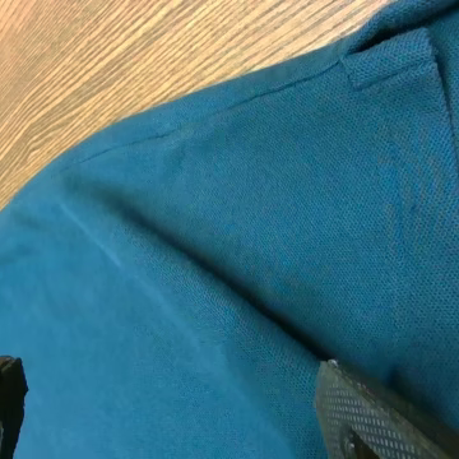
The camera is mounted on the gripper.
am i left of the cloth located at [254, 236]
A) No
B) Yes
B

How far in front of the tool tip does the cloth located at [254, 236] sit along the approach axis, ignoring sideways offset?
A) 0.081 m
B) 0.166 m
A

